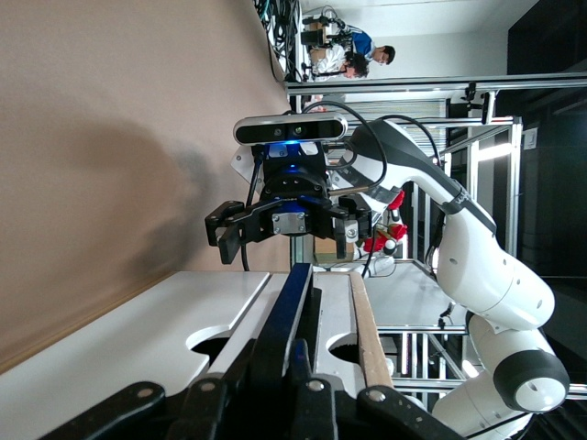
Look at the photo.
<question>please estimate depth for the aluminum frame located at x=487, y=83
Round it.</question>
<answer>The depth is 126 cm.</answer>
